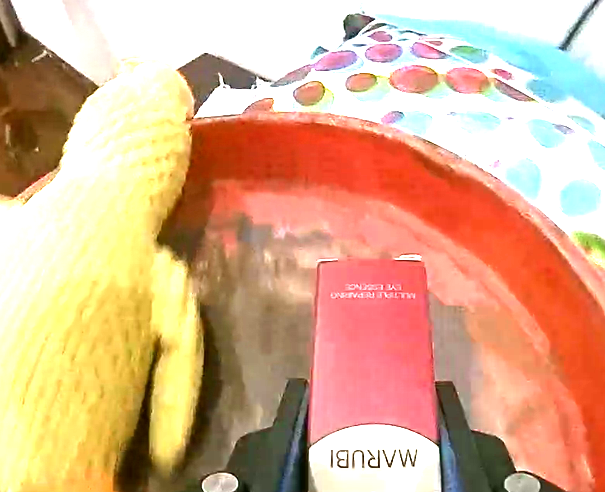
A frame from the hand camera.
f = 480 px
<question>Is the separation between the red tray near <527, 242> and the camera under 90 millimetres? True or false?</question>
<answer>False</answer>
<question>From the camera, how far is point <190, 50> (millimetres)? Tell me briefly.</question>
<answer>That's 707 millimetres.</answer>
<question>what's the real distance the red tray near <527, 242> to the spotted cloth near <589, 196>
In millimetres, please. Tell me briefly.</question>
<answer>Roughly 62 millimetres in a straight line.</answer>
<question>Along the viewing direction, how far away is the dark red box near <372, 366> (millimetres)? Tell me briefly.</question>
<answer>Its depth is about 105 millimetres.</answer>
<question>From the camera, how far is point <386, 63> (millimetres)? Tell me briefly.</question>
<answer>Its depth is about 259 millimetres.</answer>
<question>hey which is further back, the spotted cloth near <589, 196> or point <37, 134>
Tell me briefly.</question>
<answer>point <37, 134></answer>
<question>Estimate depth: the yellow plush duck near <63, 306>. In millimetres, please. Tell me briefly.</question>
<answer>About 144 millimetres.</answer>
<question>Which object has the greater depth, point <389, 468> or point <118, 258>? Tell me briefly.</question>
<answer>Point <118, 258> is more distant.</answer>
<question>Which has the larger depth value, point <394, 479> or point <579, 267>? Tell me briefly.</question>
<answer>Point <579, 267> lies farther out.</answer>
